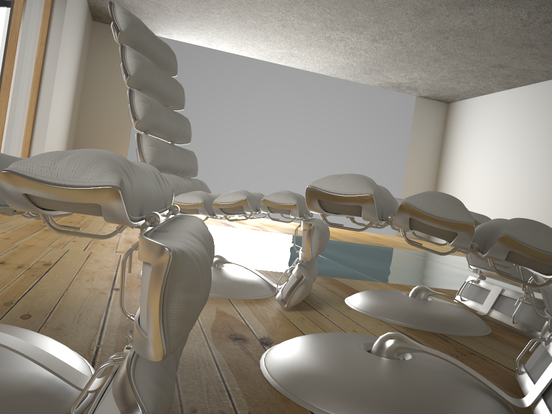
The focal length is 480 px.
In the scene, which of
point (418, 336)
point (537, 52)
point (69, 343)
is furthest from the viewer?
point (537, 52)

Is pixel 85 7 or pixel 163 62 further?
pixel 85 7

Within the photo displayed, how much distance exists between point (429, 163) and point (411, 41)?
3.14m

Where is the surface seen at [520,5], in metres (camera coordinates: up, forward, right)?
(1.73, 4.41, 2.26)

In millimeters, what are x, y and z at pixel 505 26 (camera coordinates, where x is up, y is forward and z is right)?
(1709, 4905, 2355)

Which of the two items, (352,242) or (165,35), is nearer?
(352,242)

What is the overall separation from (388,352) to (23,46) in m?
4.12

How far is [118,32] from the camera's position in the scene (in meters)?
1.67

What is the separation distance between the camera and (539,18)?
462 cm

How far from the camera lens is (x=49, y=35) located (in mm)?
4712

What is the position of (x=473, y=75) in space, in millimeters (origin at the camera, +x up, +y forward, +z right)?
(1634, 6678, 2754)

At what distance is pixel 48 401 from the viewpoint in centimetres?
69

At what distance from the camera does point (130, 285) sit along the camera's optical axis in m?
1.61

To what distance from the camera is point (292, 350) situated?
3.44 ft

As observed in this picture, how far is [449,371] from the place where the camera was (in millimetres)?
1013

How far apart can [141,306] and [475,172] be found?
7711mm

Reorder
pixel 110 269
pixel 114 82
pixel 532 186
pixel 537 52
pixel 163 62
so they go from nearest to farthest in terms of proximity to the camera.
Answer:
pixel 110 269 → pixel 163 62 → pixel 537 52 → pixel 532 186 → pixel 114 82

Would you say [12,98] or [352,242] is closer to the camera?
[12,98]

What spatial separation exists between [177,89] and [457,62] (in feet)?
16.9

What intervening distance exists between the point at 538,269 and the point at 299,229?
535cm

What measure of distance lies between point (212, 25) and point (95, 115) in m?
2.15

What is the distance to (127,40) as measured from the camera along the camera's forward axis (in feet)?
5.72

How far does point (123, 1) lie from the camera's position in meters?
5.83
